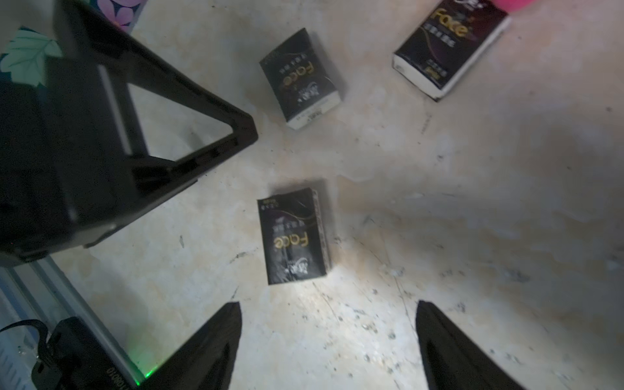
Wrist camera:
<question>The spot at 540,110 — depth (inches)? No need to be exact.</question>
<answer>Roughly 6 in from the viewpoint.</answer>
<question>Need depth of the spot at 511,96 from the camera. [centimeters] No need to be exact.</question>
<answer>Looks like 16 cm.</answer>
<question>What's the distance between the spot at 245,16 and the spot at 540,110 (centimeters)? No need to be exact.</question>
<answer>My estimate is 26 cm.</answer>
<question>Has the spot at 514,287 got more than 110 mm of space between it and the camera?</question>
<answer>yes</answer>
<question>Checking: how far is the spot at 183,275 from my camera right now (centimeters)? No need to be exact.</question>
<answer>21 cm.</answer>
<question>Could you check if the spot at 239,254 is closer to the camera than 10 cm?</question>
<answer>no</answer>
